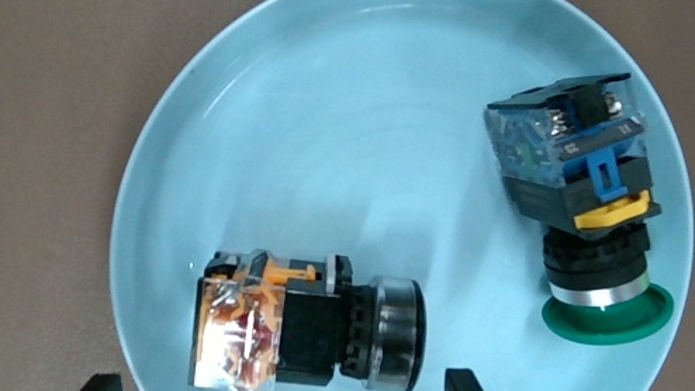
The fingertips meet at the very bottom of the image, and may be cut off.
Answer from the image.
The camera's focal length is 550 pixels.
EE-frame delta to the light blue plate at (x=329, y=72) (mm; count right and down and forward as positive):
[13, -95, 19]
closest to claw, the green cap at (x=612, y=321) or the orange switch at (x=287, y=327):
orange switch
